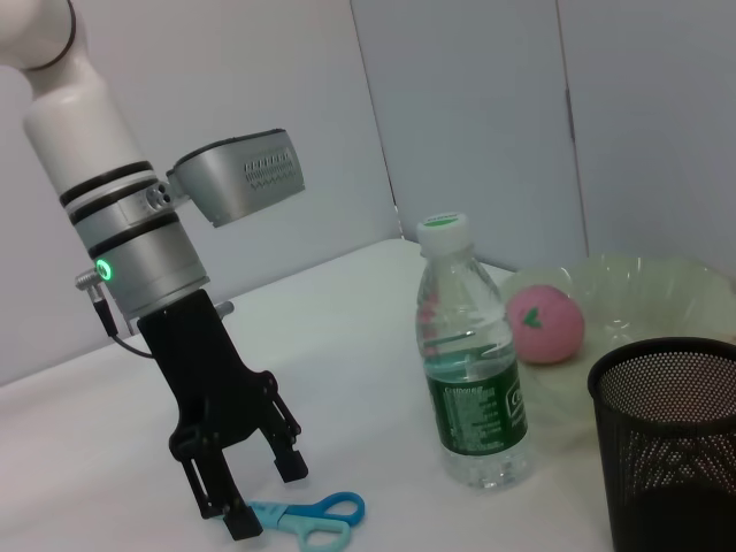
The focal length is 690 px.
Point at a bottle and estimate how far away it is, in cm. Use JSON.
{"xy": [470, 368], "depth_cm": 42.4}
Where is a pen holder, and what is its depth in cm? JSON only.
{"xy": [672, 437], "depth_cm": 31.1}
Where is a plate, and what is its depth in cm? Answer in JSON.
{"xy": [656, 293], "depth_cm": 58.3}
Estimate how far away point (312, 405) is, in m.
0.613
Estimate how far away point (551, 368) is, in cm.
57.6
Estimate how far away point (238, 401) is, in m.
0.431
